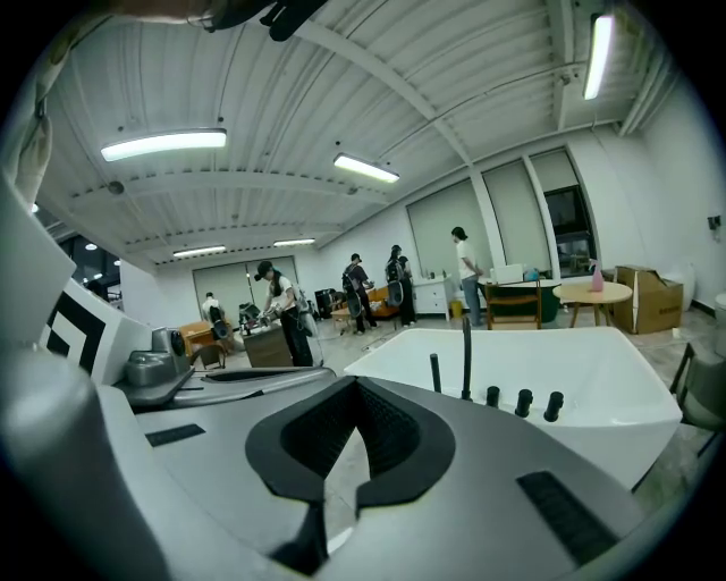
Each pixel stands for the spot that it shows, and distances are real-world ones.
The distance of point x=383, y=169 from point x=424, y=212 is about 1.6 metres.
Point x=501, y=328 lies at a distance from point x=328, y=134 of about 3.1 metres.
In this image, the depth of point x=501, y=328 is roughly 1.7 metres.
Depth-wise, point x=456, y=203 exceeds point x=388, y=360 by 1.7 metres.
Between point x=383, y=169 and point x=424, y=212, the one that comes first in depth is point x=383, y=169.
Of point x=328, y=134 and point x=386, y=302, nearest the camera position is point x=328, y=134.
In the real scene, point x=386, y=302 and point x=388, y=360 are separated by 2.6 metres, point to point.
